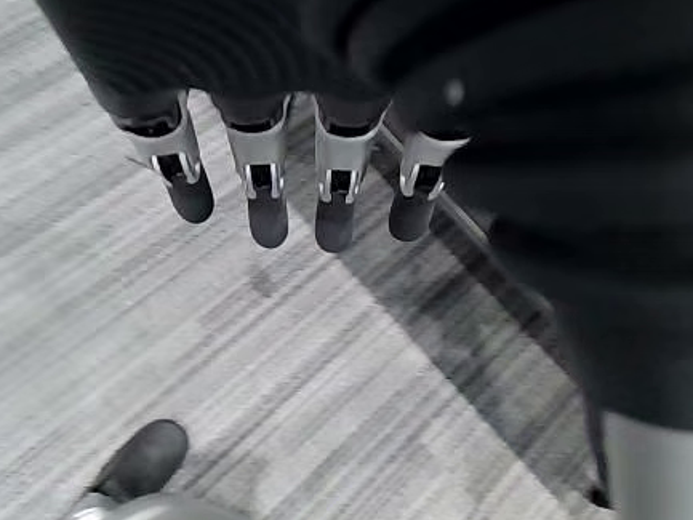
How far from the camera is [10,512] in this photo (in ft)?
1.577

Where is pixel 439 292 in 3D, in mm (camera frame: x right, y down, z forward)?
(130, 46, 696)

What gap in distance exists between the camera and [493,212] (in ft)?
0.236

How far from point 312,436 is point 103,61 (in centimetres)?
55.8

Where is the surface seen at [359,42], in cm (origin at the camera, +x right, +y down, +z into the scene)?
(0.2, -2.8, 6.7)

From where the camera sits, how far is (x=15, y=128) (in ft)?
2.089

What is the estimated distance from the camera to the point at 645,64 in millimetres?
52

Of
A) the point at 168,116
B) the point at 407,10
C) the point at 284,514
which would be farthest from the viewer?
the point at 284,514

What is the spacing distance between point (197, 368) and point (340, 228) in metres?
0.449

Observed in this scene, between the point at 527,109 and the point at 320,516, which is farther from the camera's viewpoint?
the point at 320,516

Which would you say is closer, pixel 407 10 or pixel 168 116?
pixel 407 10

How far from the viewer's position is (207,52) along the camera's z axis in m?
0.074

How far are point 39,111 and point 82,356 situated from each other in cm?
33.7

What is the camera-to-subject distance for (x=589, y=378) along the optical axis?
2.91 inches

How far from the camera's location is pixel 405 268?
698mm

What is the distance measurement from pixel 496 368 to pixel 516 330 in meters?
0.067

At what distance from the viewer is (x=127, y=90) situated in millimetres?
80

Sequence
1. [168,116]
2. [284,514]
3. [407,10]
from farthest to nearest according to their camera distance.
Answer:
[284,514] → [168,116] → [407,10]

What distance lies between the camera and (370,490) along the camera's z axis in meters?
0.568

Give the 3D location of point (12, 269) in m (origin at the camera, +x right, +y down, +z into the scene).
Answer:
(-0.401, 0.011, 0.573)

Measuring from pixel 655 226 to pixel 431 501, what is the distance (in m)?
0.606

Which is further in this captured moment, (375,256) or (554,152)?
(375,256)

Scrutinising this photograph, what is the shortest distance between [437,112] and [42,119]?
2.403 ft
